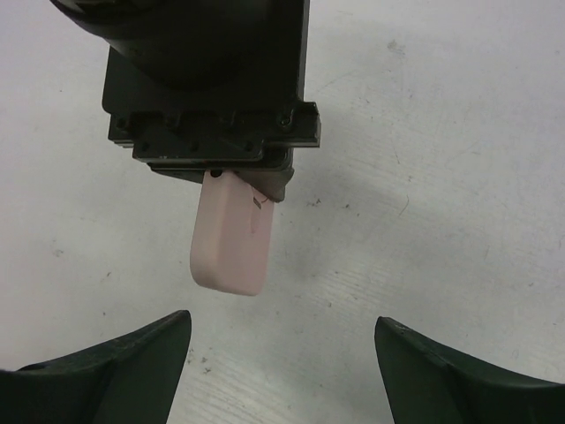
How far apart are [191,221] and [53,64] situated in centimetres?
23.4

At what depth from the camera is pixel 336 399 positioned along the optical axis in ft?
0.771

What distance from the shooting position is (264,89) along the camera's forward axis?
112mm

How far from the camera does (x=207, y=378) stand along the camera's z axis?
24.7 centimetres

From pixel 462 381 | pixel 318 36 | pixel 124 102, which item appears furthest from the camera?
pixel 318 36

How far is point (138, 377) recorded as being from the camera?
0.306 ft

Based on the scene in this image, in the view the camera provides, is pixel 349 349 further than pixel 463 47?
No

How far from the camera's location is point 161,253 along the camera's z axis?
27.9cm

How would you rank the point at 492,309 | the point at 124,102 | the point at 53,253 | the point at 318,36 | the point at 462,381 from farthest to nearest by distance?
the point at 318,36, the point at 53,253, the point at 492,309, the point at 124,102, the point at 462,381

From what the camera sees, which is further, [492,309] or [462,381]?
[492,309]

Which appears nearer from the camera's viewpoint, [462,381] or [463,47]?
[462,381]

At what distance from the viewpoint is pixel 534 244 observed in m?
0.255

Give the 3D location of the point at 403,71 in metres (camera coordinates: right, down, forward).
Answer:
(0.112, -0.126, 0.312)

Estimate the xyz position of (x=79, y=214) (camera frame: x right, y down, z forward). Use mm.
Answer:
(-173, 3, 297)

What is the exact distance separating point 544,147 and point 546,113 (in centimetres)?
3.3

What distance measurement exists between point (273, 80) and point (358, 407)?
0.720ft

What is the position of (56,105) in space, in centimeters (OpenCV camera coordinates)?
(-21.9, -10.3, 33.6)

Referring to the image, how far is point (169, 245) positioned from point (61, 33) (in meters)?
0.273

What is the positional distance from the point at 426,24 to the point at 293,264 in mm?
260

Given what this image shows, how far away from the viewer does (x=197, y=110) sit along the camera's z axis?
0.386ft

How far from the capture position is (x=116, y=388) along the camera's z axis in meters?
0.082

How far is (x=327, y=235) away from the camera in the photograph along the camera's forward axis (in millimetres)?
272

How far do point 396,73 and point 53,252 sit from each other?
336mm
